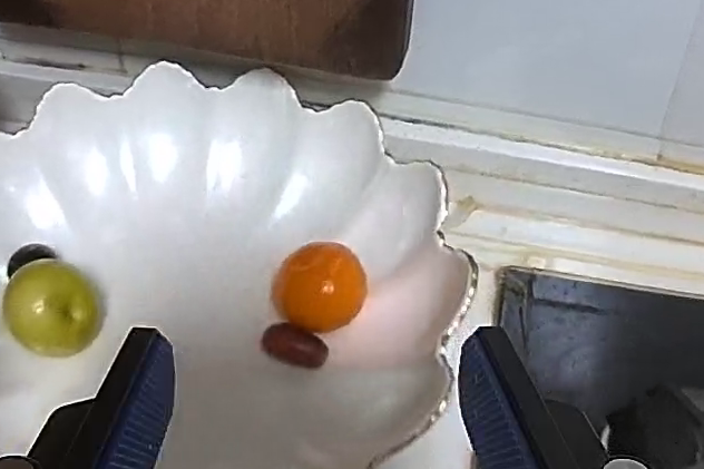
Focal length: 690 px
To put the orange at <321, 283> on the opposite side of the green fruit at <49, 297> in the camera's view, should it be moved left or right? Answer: left
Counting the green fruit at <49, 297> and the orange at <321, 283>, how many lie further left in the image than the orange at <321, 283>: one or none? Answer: one
